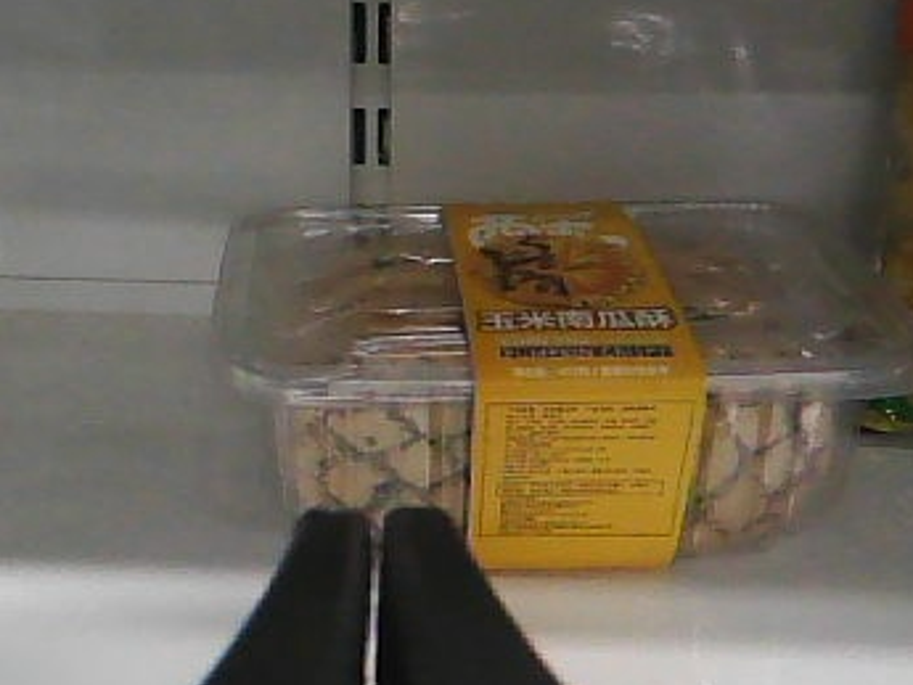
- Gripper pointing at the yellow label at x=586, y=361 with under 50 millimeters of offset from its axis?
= nope
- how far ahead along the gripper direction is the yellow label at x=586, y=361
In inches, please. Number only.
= 11.2
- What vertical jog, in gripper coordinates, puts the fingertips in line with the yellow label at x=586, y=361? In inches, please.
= down: 4.2
